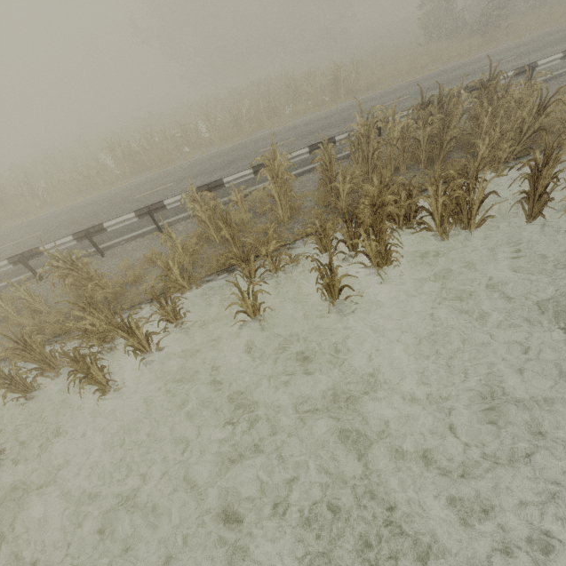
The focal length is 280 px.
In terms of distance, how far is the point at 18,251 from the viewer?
430 inches

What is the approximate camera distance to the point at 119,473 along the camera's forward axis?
184 inches

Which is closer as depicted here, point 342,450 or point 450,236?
point 342,450

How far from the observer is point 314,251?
743cm

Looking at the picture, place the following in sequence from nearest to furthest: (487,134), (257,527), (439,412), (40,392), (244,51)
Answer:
(257,527) < (439,412) < (40,392) < (487,134) < (244,51)

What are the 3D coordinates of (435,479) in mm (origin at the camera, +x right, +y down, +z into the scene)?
(1922, 2468, 3581)

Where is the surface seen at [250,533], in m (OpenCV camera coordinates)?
(-0.42, 3.23, 3.67)

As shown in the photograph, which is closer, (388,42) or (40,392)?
(40,392)

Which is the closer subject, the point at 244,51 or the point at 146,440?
the point at 146,440

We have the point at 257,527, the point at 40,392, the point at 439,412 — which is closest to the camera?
the point at 257,527

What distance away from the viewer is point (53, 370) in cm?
609

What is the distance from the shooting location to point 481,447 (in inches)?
144

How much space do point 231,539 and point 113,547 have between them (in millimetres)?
1732

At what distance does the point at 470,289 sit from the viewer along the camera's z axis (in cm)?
545

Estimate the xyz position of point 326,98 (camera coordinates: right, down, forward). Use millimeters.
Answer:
(3209, -13614, 20918)

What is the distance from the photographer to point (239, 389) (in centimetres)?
527

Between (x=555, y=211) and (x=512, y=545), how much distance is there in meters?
6.35

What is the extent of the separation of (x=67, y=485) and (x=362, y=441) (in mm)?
4891

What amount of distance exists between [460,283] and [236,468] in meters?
5.22

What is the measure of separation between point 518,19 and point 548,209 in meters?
26.4

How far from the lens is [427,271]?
242 inches
